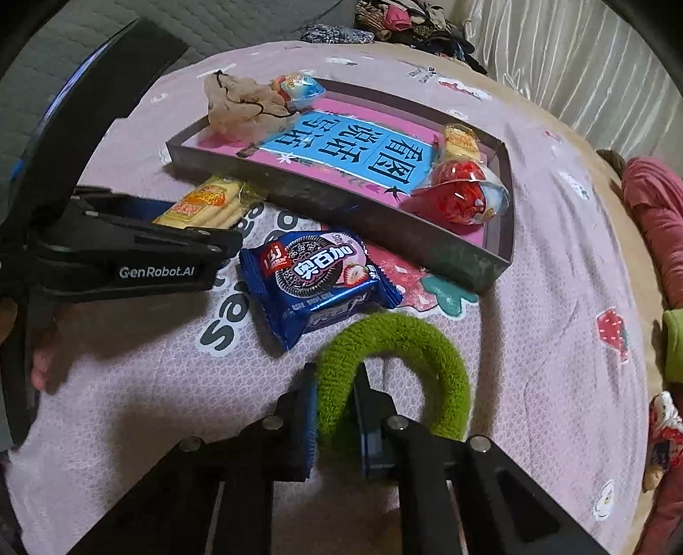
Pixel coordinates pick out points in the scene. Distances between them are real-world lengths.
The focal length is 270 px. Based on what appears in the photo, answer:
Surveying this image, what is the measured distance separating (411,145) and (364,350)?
0.241 meters

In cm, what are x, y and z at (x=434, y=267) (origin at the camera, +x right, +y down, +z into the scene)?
(6.2, -0.7, 17.4)

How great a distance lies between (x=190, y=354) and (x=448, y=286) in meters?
0.160

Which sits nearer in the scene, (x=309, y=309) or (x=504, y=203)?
(x=309, y=309)

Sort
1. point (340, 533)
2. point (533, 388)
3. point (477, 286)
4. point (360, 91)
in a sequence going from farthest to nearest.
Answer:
point (360, 91) → point (477, 286) → point (533, 388) → point (340, 533)

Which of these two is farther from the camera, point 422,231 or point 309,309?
point 422,231

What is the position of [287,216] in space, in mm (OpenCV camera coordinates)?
(-38, -44, 189)

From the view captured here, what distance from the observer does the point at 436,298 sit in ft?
0.527

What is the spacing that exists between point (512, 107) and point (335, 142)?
660 mm

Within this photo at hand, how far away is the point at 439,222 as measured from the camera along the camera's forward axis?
189mm

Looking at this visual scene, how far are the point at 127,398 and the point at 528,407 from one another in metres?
0.220

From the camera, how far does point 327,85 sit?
0.996 feet

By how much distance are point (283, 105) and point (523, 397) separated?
0.339m

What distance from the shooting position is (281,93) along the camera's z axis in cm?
25.5

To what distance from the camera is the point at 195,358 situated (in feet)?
0.382

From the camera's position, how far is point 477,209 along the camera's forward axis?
0.166m

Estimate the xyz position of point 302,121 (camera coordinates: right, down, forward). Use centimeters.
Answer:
(-4.3, -18.1, 27.3)

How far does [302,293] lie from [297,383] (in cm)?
4.2

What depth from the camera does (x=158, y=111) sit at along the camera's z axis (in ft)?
0.943

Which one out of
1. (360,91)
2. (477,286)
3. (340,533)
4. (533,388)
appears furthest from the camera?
(360,91)

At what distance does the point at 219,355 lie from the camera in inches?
4.71

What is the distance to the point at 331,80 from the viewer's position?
0.977ft

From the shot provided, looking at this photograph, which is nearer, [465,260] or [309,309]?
[309,309]
